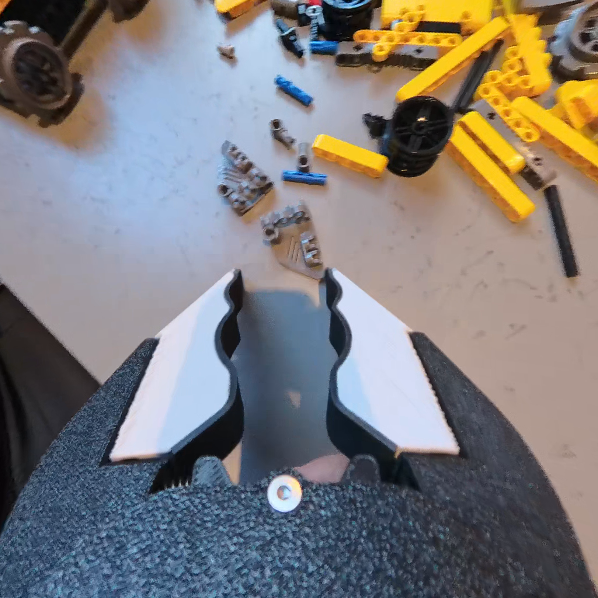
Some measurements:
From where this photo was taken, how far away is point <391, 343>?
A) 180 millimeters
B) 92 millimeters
B) 92 millimeters
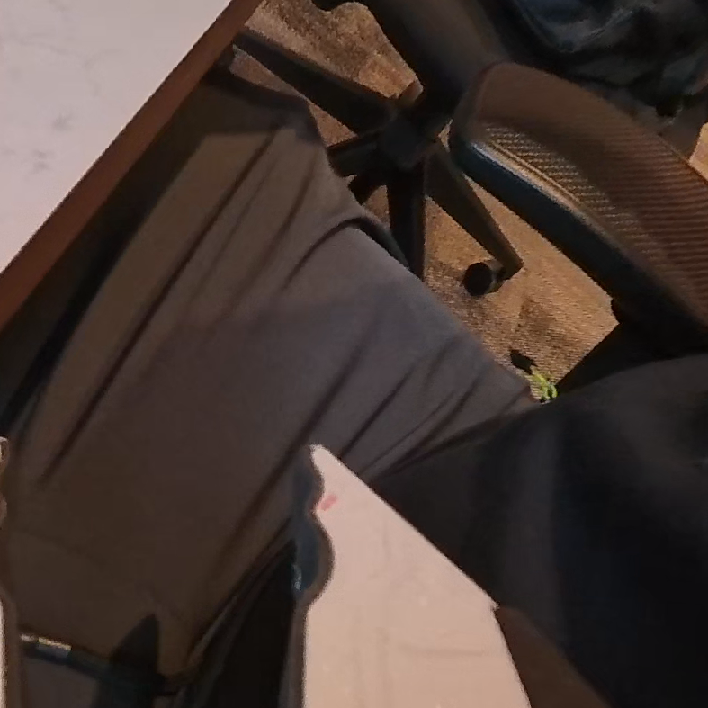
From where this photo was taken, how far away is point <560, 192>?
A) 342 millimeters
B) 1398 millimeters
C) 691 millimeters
A) 342 millimeters
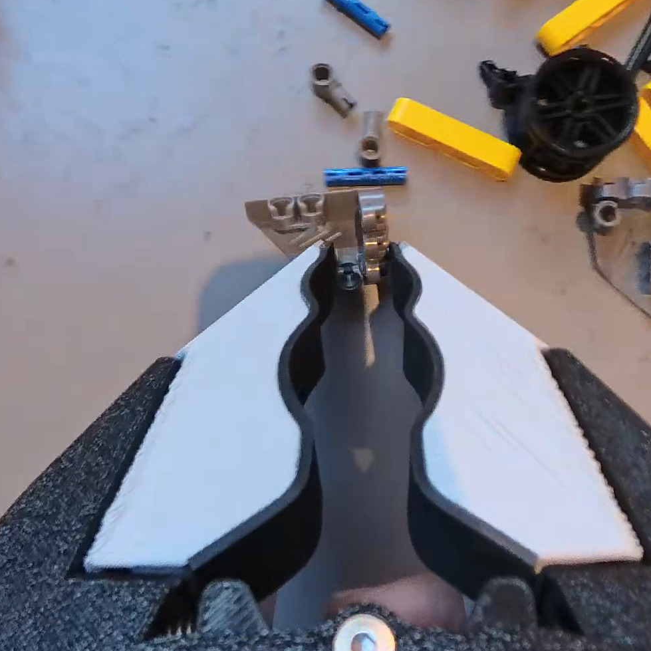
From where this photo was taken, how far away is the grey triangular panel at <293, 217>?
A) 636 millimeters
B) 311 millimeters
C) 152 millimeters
C) 152 millimeters
